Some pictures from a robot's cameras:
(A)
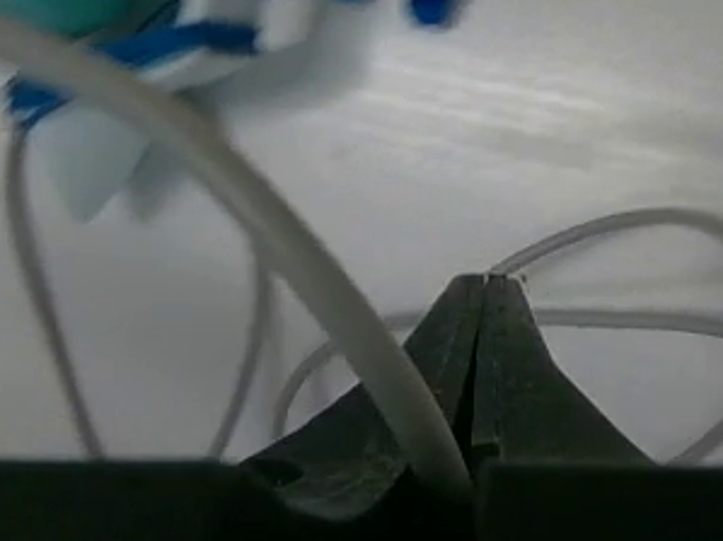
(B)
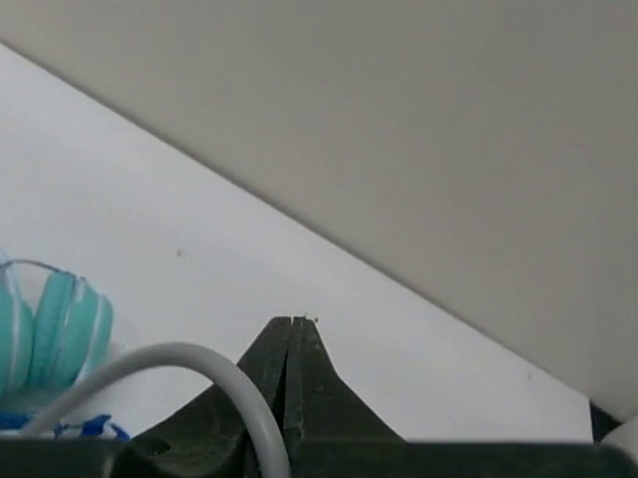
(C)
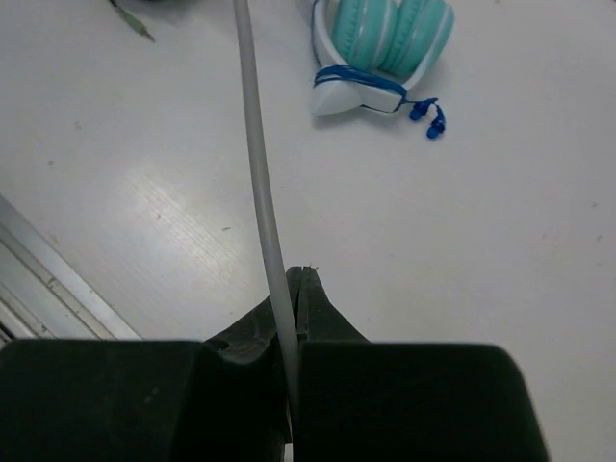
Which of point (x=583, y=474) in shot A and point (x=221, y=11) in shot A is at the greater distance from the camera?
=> point (x=221, y=11) in shot A
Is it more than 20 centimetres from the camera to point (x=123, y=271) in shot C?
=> yes
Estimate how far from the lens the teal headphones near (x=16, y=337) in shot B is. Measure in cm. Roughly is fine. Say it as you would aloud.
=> forty-two centimetres
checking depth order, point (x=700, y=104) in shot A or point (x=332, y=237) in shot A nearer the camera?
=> point (x=700, y=104) in shot A
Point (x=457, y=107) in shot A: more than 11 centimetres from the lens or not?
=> yes
